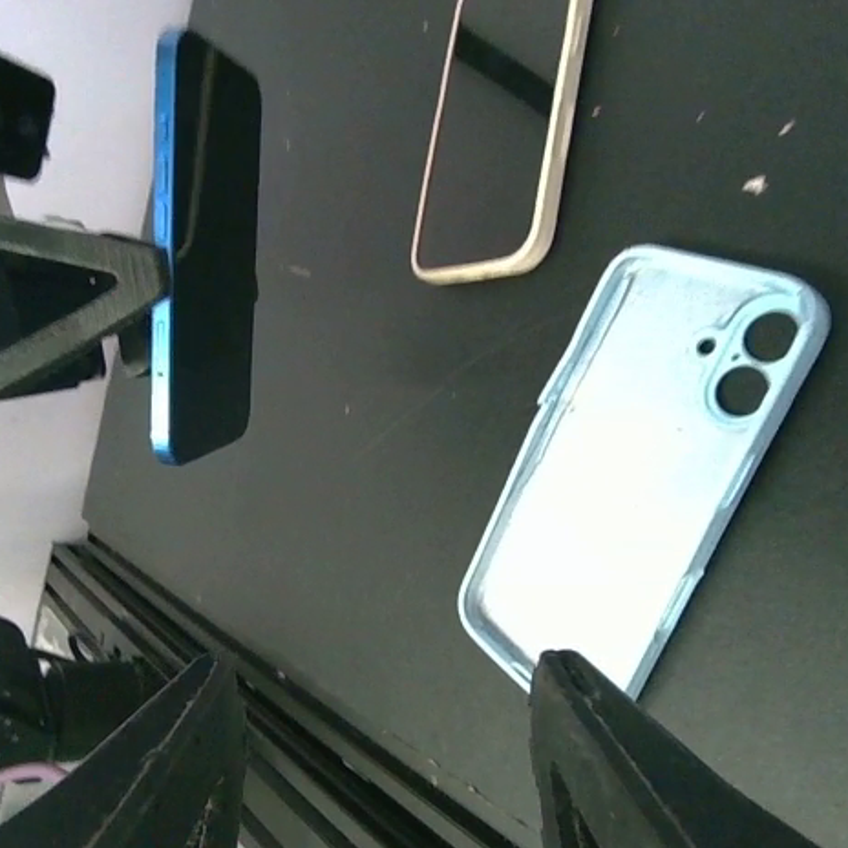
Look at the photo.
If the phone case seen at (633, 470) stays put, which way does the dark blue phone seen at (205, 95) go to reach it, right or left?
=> right
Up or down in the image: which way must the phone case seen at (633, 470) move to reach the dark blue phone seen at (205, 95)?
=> up
